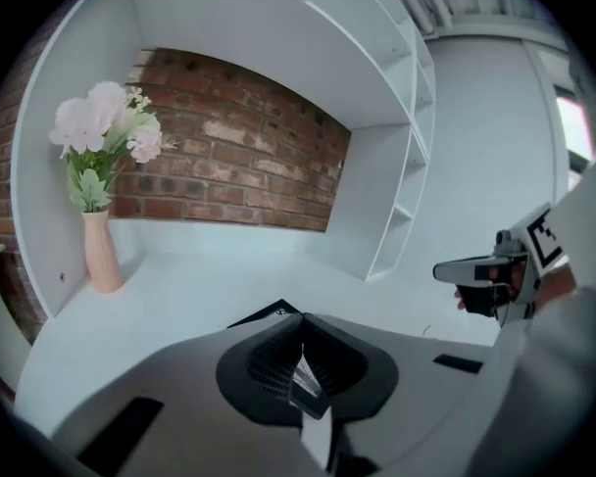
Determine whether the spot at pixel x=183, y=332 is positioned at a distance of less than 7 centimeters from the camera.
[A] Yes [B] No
[B] No
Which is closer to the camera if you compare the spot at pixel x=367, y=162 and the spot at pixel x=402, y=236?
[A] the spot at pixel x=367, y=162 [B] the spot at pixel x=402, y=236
[A] the spot at pixel x=367, y=162
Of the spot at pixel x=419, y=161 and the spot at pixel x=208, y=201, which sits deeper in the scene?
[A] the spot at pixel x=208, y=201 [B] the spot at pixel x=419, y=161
[B] the spot at pixel x=419, y=161
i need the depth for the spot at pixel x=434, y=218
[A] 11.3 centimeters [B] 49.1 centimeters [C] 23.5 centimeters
[B] 49.1 centimeters
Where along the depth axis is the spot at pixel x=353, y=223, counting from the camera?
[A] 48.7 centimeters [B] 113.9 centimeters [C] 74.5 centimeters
[A] 48.7 centimeters
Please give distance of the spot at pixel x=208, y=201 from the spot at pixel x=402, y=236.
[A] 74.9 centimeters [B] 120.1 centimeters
[A] 74.9 centimeters
